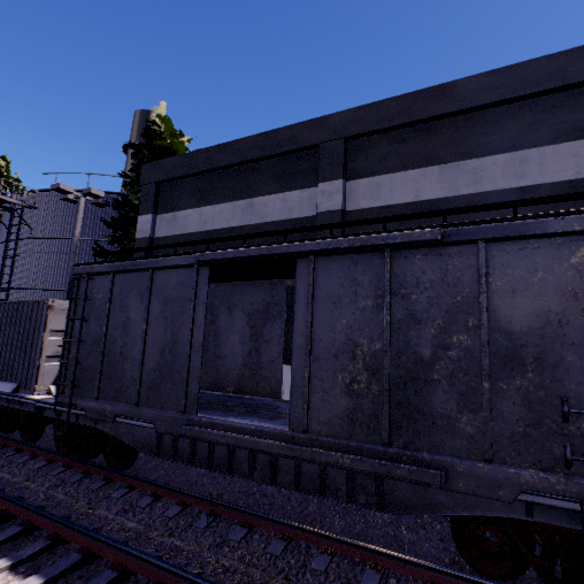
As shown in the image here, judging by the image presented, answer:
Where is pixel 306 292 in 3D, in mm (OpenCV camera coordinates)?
(263, 4, 6278)

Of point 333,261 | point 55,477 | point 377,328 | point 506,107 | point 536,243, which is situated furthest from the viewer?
point 506,107

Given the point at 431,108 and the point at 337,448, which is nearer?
the point at 337,448

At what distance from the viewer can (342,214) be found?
1168 cm

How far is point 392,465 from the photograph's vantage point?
196 inches

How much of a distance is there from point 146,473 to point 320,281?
21.5ft

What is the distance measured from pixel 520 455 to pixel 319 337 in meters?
3.17

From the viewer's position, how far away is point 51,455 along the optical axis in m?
9.93

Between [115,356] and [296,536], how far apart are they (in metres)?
5.36

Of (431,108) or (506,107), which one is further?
(431,108)

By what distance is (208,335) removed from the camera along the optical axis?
36.7 ft

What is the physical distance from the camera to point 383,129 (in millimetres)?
11368

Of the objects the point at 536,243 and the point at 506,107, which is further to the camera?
the point at 506,107

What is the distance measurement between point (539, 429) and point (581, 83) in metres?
9.33

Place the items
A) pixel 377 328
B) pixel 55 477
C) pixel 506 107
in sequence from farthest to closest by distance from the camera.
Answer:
pixel 506 107
pixel 55 477
pixel 377 328

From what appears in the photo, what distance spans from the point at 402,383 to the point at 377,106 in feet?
31.8

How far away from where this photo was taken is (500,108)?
979 centimetres

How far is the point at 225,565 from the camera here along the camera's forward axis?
562cm

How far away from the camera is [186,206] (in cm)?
1579

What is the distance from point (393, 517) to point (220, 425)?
3668mm

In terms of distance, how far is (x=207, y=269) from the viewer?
754cm

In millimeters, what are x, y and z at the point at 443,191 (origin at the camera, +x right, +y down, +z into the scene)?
(4403, -2927, 10300)

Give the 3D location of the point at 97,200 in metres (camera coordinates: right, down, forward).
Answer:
(-9.48, -4.51, 18.85)
